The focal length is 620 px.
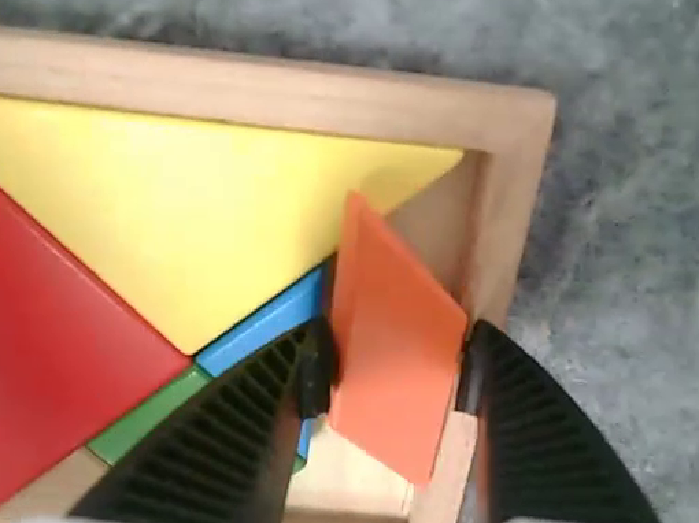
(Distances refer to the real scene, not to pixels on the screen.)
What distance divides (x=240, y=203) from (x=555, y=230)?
6.2cm

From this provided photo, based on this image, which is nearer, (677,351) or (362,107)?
(362,107)

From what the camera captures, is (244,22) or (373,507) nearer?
(244,22)

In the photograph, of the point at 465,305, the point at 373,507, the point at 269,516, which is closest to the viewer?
the point at 269,516

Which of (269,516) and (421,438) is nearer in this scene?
(269,516)

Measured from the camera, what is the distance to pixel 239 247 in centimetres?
12.2

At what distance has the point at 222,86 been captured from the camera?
0.340 feet

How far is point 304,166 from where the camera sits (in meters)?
0.112

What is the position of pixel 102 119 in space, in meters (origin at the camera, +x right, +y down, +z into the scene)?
(-0.043, -0.025, 0.109)

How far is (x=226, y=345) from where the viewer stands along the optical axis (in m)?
0.134

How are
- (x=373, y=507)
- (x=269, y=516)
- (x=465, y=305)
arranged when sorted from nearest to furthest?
(x=269, y=516)
(x=465, y=305)
(x=373, y=507)

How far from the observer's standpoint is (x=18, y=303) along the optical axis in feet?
0.422

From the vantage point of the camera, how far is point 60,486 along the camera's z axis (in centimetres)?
15.5

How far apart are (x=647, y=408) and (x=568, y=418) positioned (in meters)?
0.060

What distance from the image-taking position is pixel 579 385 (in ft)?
0.465

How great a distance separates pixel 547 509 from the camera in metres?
0.081

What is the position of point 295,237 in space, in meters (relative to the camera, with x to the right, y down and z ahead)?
(-0.010, -0.005, 0.120)

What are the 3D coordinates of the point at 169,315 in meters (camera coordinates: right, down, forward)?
(-0.037, 0.011, 0.131)

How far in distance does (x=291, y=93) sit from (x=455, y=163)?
32mm

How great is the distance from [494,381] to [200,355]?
65 millimetres

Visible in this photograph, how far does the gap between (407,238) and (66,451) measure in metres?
0.094

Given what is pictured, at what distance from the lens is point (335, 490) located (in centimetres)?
16.1

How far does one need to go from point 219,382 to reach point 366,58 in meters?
0.062
